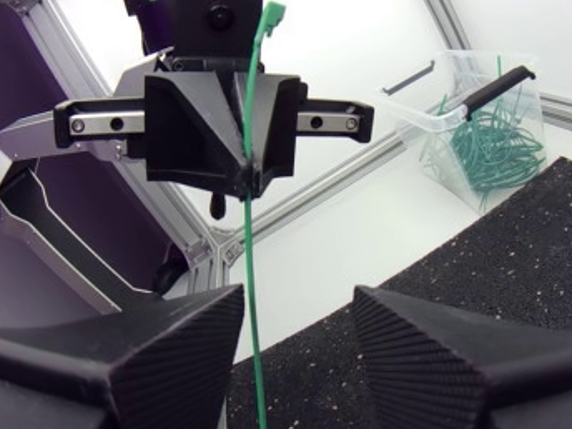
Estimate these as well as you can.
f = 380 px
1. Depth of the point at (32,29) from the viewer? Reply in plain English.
The distance from the camera to the point at (32,29) is 0.595 metres.
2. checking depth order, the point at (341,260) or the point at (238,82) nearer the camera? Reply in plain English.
Of the point at (341,260) and the point at (238,82), the one in front from the camera's view is the point at (238,82).
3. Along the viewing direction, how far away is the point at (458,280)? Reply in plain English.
Seen from the camera, the point at (458,280) lies at a depth of 0.413 metres.
